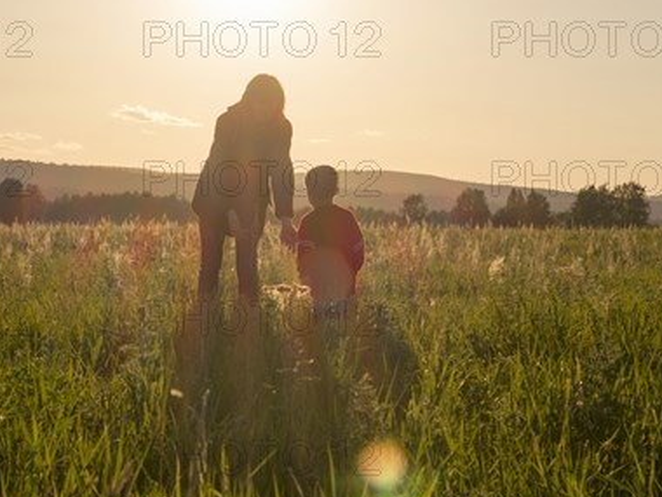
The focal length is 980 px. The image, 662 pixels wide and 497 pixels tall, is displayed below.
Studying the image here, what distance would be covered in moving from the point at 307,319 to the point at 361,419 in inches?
120

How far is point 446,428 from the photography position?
3.77 meters

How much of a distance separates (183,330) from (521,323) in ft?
7.42

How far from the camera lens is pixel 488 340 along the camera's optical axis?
19.7 feet

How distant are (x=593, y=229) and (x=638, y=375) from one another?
59.3 feet

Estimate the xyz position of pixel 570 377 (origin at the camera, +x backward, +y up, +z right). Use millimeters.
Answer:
(-4519, -590, 1098)

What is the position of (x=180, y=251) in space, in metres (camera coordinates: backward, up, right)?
(-12.88, -0.05, -1.99)

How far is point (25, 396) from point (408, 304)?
4.30 metres

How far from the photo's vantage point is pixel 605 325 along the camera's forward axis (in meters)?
5.85

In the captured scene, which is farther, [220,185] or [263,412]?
[220,185]

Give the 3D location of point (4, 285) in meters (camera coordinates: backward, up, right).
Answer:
(-9.19, -0.35, -3.08)

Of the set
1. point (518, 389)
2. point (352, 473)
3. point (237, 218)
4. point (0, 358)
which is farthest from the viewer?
point (237, 218)

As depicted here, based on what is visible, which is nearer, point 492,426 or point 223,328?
point 492,426

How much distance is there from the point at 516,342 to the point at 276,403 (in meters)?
1.93

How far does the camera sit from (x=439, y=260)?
44.3 ft

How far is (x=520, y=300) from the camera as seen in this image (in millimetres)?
6603

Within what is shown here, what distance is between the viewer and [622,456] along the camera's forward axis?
3.55m

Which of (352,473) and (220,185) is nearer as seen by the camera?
(352,473)

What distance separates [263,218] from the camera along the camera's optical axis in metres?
8.75

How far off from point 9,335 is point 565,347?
3.44 m

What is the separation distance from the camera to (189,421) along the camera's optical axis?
4300 millimetres

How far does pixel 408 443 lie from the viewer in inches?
157

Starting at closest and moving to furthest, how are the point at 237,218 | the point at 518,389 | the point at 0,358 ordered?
the point at 518,389, the point at 0,358, the point at 237,218
